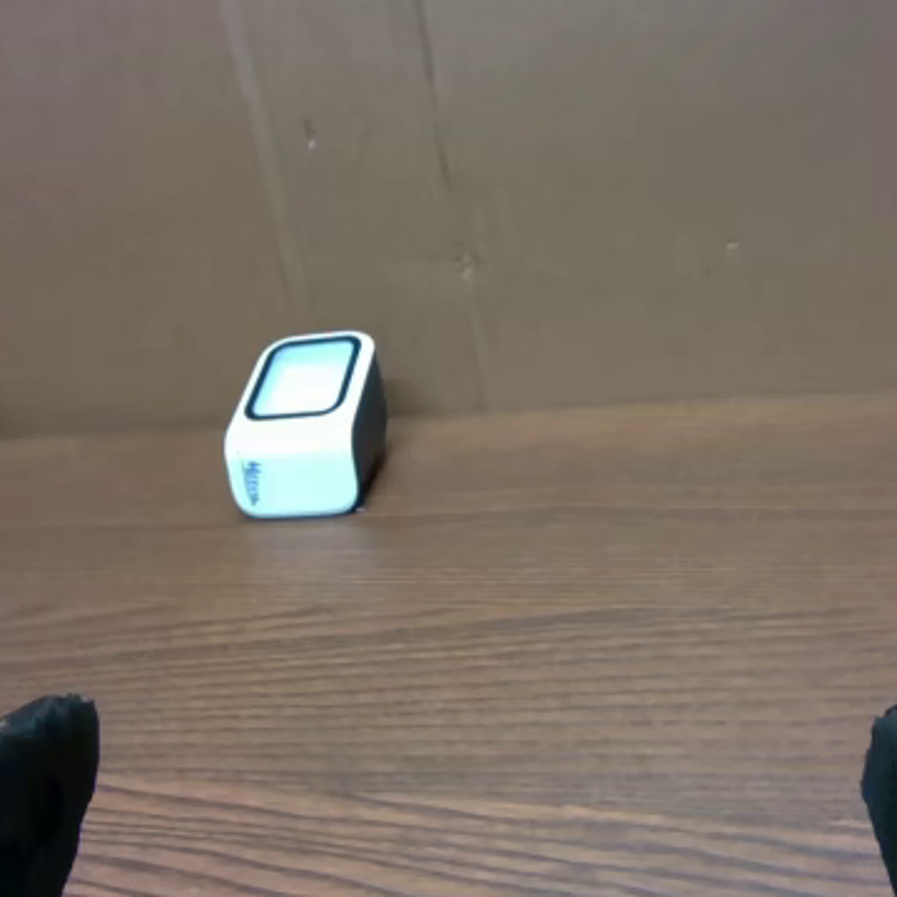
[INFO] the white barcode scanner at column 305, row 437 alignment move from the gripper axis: Left: 116mm and down: 138mm.
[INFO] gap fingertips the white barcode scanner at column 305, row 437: 437mm.
